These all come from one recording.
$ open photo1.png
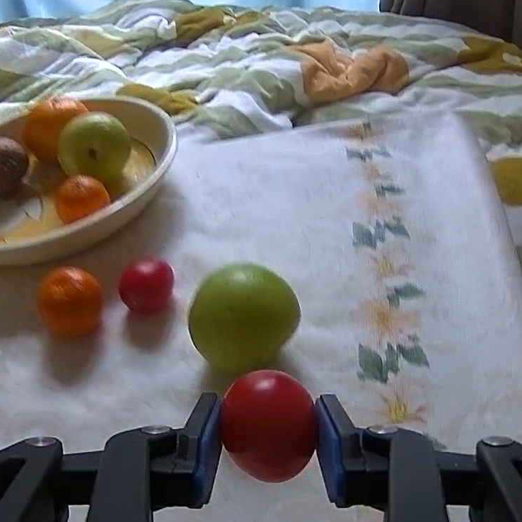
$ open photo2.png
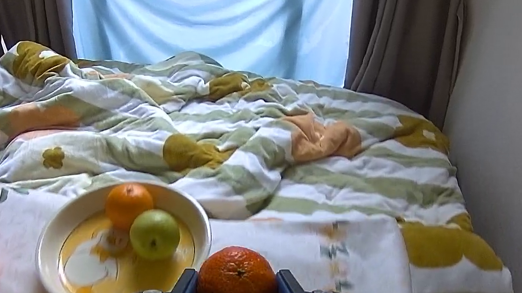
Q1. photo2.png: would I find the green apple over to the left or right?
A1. left

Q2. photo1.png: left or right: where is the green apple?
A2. left

